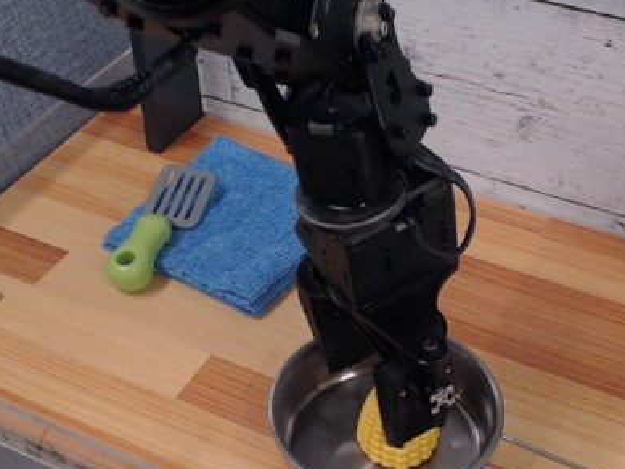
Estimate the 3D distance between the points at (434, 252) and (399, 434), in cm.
7.3
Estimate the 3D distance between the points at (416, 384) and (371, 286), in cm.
4.0
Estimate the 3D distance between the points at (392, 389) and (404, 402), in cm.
0.9
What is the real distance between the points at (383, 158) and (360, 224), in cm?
2.3
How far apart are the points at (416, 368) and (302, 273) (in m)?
0.076
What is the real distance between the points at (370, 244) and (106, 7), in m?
0.127
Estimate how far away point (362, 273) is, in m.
0.351
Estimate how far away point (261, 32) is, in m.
0.252
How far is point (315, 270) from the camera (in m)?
0.405
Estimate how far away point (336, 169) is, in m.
0.325
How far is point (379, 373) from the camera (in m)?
0.362
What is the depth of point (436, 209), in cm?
35.2
